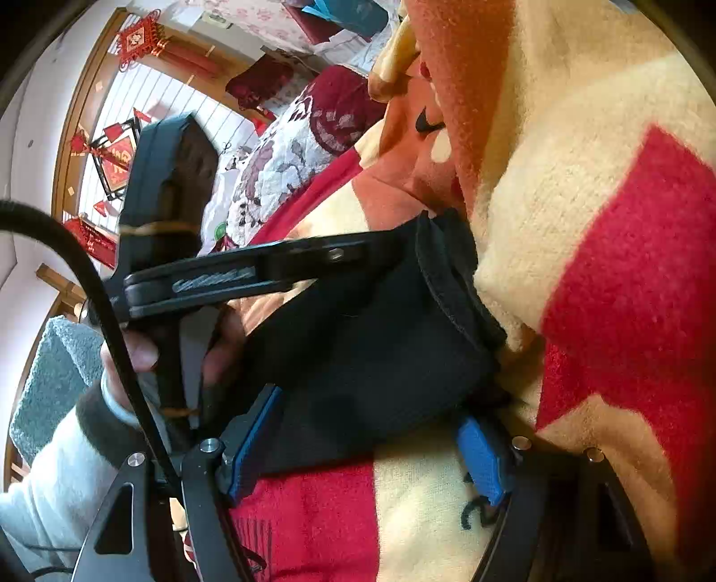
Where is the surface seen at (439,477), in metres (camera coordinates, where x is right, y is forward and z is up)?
(0.033, 0.097, -0.066)

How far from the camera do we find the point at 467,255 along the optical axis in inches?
4.37

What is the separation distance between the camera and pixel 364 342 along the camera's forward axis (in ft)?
0.444

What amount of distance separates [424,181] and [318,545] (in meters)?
0.232

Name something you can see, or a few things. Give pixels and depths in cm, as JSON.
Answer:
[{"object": "pants", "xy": [367, 358], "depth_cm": 13.0}]

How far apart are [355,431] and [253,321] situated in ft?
0.639

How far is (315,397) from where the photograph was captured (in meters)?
0.143

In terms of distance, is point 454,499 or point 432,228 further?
point 432,228

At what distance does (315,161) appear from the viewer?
406mm

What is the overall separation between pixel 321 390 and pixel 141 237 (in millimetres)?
122

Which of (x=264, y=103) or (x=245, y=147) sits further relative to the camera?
(x=245, y=147)

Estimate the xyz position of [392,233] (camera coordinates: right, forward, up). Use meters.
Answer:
(0.018, 0.144, 0.046)

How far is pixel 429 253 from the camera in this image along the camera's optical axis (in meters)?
0.120

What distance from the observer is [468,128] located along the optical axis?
6.9 centimetres

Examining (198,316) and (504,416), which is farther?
(198,316)

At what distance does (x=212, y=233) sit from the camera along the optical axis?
80.9 cm

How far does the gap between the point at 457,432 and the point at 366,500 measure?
0.055 m

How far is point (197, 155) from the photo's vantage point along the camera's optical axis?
0.387ft
